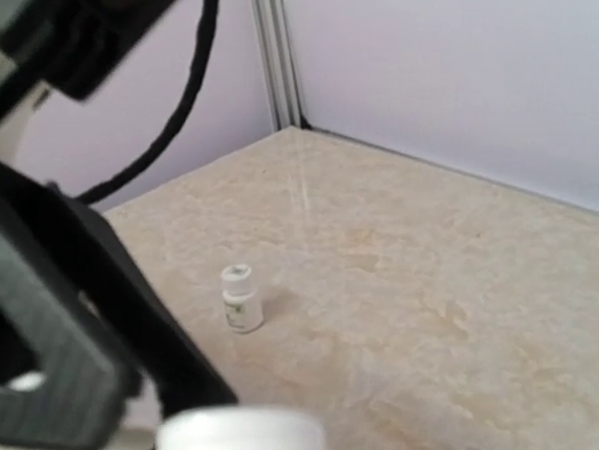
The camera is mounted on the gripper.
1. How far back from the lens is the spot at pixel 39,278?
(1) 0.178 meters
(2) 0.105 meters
2
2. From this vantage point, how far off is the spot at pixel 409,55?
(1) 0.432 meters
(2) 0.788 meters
2
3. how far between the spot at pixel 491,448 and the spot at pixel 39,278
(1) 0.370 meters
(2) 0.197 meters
1
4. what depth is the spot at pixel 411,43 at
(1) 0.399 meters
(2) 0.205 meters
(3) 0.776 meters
3
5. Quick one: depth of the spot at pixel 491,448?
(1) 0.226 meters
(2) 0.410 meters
2
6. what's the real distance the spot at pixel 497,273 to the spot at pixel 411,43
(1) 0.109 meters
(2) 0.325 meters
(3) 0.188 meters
2
